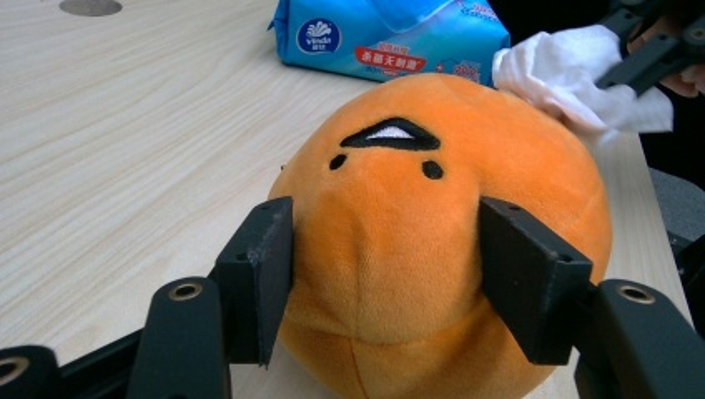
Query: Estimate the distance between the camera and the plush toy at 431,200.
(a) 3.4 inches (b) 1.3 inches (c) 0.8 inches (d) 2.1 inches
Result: a
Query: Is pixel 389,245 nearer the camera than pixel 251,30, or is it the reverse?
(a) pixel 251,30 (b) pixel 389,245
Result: b
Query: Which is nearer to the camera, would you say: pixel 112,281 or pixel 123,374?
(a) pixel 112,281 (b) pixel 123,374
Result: b
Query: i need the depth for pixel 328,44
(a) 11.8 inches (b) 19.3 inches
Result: a
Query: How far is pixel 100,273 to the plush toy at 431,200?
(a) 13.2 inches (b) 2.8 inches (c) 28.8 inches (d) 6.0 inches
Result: d
